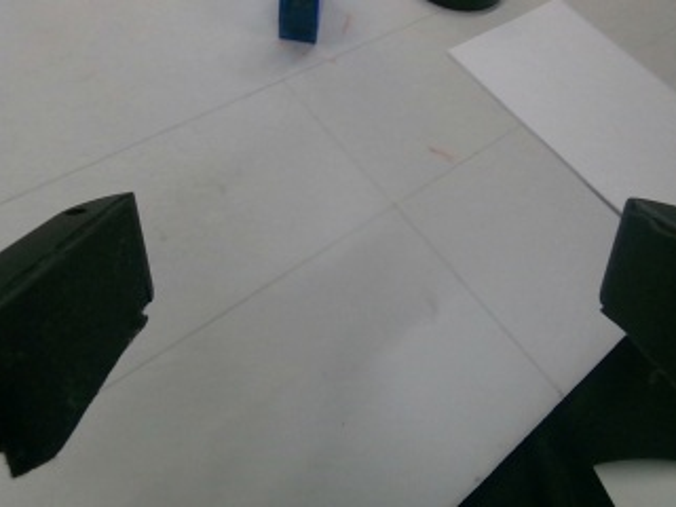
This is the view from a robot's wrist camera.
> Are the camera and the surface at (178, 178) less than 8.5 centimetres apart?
No
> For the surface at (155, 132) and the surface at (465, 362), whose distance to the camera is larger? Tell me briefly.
the surface at (155, 132)
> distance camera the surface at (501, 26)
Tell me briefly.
I'd estimate 28.0 centimetres.
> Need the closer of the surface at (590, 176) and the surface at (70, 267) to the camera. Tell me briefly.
Looks like the surface at (70, 267).
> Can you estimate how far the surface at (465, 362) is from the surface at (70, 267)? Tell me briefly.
It's about 15.2 centimetres.
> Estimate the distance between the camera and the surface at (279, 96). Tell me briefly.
About 23.3 centimetres.
